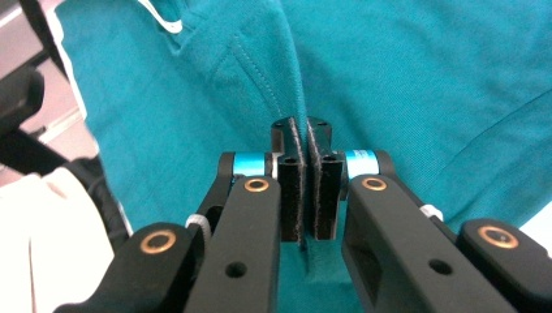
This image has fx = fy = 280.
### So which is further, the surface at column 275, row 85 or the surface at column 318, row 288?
the surface at column 275, row 85

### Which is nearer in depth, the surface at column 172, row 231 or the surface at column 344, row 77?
the surface at column 172, row 231

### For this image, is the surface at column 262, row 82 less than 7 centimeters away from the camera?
no

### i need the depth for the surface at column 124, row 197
17.6 centimeters

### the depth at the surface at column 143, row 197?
17.2 centimeters

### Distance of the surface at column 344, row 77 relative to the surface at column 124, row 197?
15.0 centimeters

